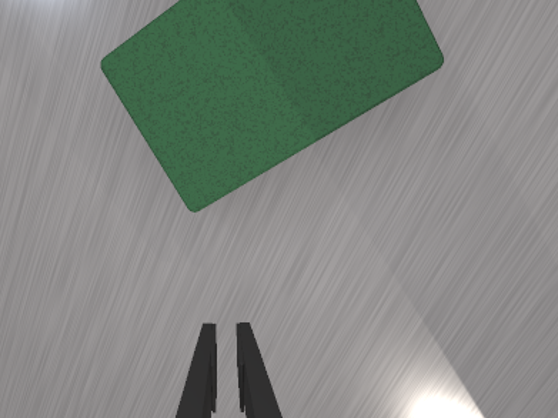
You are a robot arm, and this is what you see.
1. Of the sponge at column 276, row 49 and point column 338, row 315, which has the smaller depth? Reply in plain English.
Of point column 338, row 315 and the sponge at column 276, row 49, the one nearer the lens is the sponge at column 276, row 49.
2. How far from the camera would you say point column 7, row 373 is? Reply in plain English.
From the lens, point column 7, row 373 is about 15.7 cm away.
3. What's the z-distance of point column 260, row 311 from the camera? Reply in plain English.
The z-distance from the camera to point column 260, row 311 is 15.8 cm.
